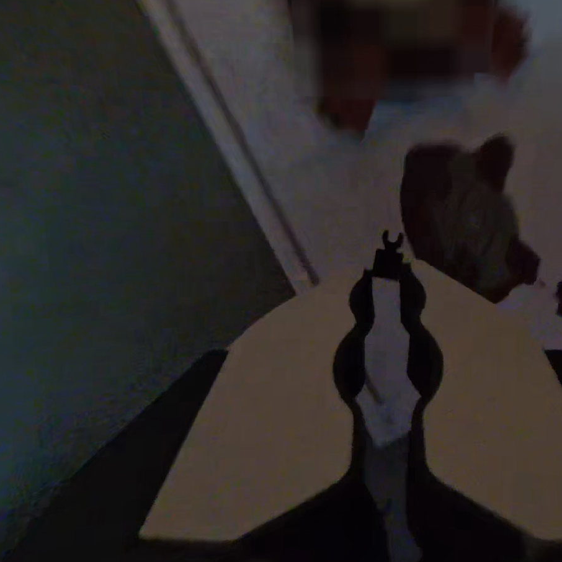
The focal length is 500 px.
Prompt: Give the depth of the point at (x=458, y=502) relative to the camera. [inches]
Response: The camera is 2.4 inches from the point at (x=458, y=502).

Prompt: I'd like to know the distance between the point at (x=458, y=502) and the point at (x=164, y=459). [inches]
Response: 1.7 inches or so.

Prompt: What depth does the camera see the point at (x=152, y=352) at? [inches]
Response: 6.9 inches, roughly.

